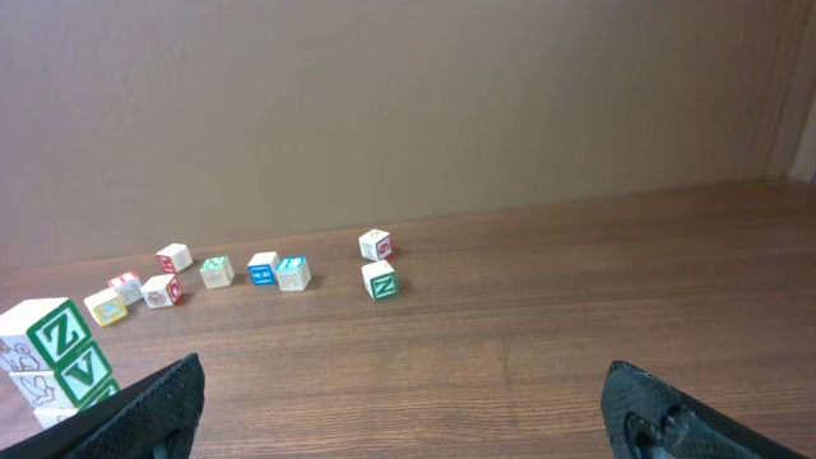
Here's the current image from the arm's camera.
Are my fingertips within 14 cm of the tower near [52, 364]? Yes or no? No.
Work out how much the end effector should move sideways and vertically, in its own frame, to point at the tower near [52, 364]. 19.6 cm to the left, 9.2 cm down.
